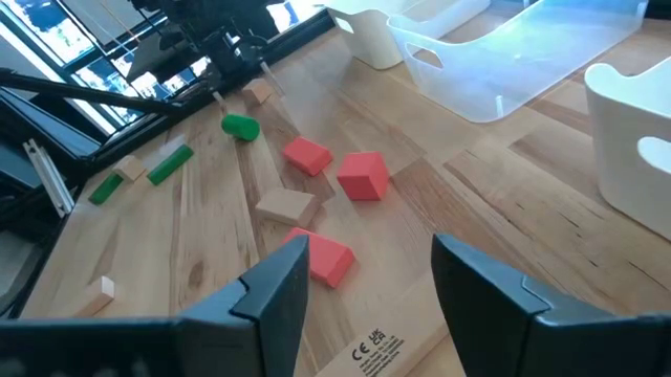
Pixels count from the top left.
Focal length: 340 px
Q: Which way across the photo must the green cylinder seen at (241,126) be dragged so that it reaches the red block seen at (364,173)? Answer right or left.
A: right
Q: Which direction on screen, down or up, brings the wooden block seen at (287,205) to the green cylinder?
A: up
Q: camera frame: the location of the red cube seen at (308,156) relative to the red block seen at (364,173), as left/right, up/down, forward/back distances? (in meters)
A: 0.052 to the left, 0.021 up, 0.080 forward
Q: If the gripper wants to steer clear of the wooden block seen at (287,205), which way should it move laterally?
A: right
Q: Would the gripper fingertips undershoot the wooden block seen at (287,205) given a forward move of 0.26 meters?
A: No.
